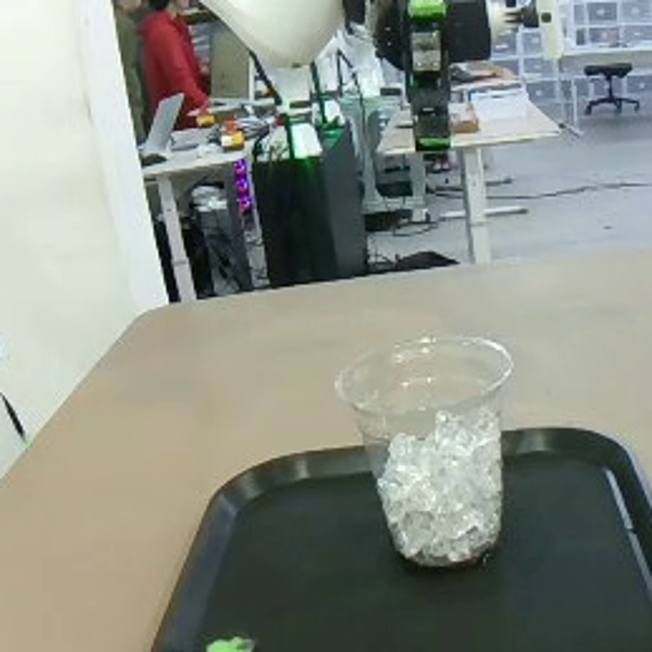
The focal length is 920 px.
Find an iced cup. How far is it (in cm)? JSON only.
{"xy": [436, 451], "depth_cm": 42.6}
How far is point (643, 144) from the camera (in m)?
5.670
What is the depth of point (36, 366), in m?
1.953
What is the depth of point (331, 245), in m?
2.973
